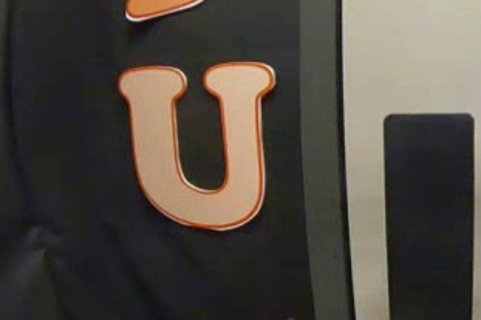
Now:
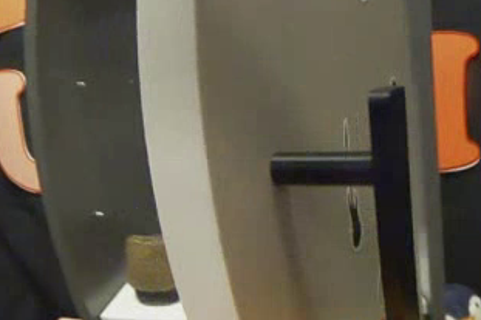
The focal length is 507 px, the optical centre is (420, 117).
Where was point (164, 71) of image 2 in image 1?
moved
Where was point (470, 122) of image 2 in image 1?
out of view
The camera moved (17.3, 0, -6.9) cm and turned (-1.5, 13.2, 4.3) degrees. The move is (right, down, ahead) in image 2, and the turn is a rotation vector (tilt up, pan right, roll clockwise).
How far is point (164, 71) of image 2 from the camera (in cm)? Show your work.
In image 1: it moved, so can't triangulate
Depth by eye ≈ 10.4 cm
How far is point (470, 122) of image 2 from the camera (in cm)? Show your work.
In image 1: out of view, so can't triangulate
Depth by eye ≈ 93.4 cm
